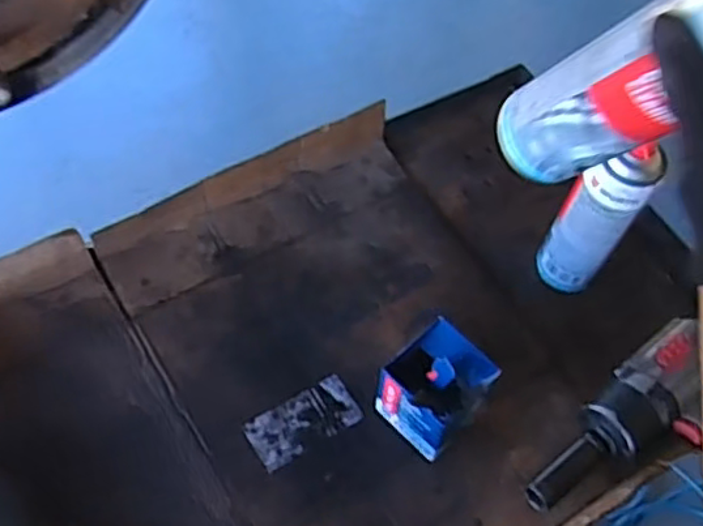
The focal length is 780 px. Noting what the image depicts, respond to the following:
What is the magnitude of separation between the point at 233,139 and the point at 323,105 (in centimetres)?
32.6

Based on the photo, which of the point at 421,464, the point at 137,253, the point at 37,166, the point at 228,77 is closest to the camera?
the point at 421,464

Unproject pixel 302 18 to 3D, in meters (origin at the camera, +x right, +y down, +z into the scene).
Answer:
(-0.142, -0.724, 2.338)

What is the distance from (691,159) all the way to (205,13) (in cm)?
200.8

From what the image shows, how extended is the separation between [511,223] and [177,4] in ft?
5.193

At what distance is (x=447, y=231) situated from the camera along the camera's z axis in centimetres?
83.4

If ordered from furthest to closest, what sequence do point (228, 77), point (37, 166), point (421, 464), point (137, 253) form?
point (228, 77), point (37, 166), point (137, 253), point (421, 464)

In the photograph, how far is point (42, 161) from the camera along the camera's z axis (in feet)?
6.180

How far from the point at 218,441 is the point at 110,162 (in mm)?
1439

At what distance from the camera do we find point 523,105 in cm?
46.5

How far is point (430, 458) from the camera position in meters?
0.685

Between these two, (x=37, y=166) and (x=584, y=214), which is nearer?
(x=584, y=214)

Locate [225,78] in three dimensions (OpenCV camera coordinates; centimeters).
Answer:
(-34.6, -51.0, 219.8)

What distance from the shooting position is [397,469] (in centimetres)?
69.6

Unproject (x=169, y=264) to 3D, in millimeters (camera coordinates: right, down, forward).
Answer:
(-178, 2, 778)

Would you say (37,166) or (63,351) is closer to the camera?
(63,351)

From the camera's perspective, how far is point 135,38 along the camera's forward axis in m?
2.041

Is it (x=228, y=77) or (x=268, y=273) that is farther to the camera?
(x=228, y=77)

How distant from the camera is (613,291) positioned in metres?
0.778

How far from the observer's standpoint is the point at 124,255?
771mm

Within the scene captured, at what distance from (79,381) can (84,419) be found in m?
0.036

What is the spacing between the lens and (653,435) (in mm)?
679

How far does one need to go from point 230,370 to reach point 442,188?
0.305m
